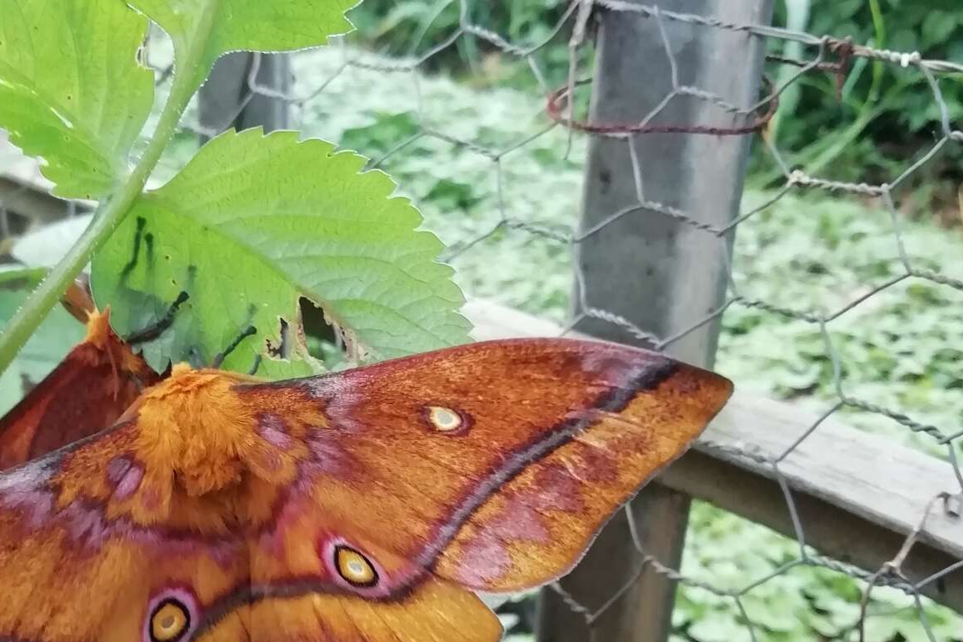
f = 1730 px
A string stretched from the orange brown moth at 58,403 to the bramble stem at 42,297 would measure 3 centimetres.
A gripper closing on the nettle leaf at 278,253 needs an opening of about 4 centimetres.
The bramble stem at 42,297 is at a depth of 25 centimetres.
